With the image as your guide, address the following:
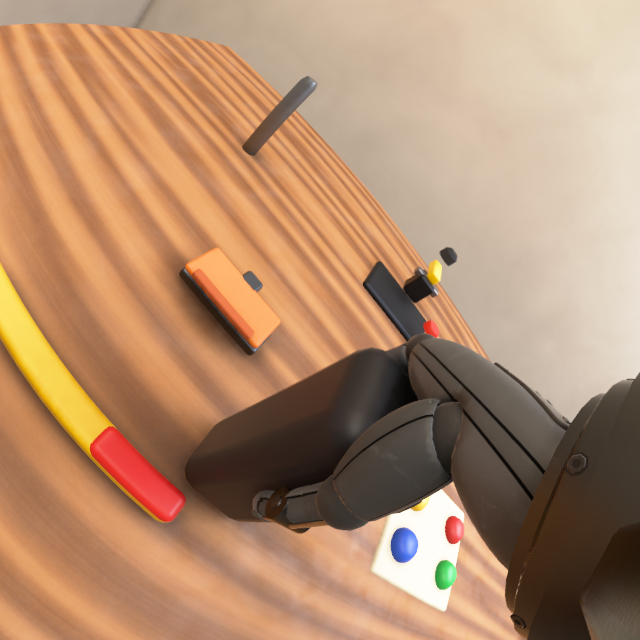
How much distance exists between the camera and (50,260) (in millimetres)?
163

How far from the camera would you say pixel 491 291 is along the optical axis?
3.561 feet

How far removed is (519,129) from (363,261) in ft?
2.68

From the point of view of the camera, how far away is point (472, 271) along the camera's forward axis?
3.544 ft

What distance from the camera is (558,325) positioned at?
40.53 inches

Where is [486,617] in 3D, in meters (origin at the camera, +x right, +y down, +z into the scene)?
(0.232, 0.414, 0.286)

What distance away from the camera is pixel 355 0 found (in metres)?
0.73

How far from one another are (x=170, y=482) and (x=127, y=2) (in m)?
1.82

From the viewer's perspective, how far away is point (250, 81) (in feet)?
1.74

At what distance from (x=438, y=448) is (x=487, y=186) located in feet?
3.58

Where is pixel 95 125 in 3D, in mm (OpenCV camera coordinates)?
(-215, -187, 228)

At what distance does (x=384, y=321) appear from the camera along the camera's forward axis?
1.402 feet

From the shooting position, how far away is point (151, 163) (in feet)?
0.86

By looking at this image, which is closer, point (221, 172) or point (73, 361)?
point (73, 361)

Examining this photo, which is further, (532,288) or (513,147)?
(532,288)

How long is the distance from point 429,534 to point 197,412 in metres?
0.27

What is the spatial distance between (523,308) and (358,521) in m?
1.23

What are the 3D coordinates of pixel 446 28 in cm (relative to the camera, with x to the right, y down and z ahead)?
(39.3, -90.5, 69.3)

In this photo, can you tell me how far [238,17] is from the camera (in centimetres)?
86.8

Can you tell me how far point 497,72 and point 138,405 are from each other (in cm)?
117.2

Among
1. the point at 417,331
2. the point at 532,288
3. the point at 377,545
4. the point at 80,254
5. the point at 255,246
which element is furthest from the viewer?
the point at 532,288

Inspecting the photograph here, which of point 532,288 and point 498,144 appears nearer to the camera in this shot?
point 498,144

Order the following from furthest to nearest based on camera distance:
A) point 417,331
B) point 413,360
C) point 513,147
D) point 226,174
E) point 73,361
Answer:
1. point 513,147
2. point 417,331
3. point 226,174
4. point 73,361
5. point 413,360
